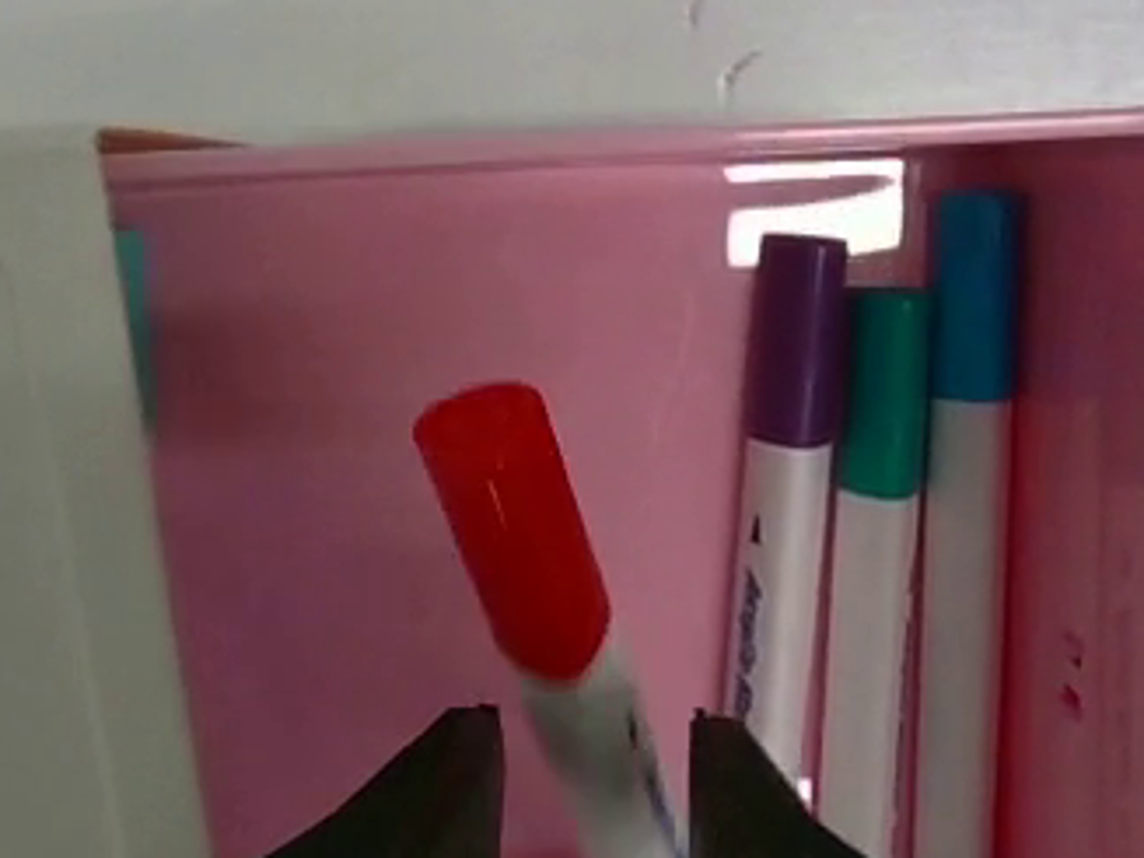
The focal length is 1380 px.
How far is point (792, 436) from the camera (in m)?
0.203
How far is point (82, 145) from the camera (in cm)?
12.7
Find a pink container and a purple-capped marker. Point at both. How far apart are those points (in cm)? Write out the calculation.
Pink container: at (334, 285), depth ~ 20.1 cm
Purple-capped marker: at (799, 313), depth ~ 19.9 cm
Difference in the image plane ~ 6.8 cm
Depth difference = 20.1 - 19.9 = 0.2 cm
Total distance = sqrt(difference in the image plane**2 + depth difference**2) = sqrt(6.8**2 + 0.2**2) = 6.8 cm
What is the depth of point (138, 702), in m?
0.141
